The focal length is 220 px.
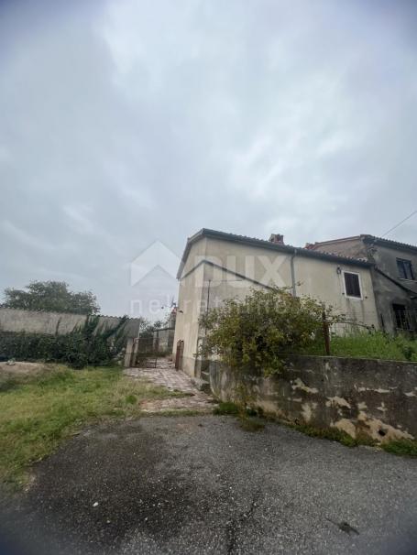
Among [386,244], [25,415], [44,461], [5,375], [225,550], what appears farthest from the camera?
[386,244]

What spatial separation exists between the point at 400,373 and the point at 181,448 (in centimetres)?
312

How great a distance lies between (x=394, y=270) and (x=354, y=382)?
41.2ft

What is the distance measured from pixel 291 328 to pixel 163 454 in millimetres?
2687

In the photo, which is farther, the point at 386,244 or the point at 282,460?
the point at 386,244

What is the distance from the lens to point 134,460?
2.73 metres

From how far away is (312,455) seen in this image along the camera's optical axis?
9.34ft

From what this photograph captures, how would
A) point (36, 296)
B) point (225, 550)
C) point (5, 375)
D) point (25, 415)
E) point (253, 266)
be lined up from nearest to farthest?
point (225, 550)
point (25, 415)
point (5, 375)
point (253, 266)
point (36, 296)

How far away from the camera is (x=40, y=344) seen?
393 inches

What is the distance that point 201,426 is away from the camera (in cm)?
382

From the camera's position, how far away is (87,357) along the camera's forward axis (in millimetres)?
10125

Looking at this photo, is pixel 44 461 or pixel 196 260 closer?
pixel 44 461

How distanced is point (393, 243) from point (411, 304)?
3.57 meters

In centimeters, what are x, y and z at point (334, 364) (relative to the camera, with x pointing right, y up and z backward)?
(196, -134, -346)

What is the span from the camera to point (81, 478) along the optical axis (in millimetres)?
2359

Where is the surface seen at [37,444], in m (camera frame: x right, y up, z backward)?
(-2.32, -2.26, -3.02)

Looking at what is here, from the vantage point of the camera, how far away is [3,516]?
6.10 ft

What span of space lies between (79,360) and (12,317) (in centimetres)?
668

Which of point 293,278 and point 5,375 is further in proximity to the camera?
point 293,278

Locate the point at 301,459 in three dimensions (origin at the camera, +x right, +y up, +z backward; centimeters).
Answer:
(115, -226, -277)

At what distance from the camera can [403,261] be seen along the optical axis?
13055mm

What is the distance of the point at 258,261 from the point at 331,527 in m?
8.87

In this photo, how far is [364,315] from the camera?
11078 mm
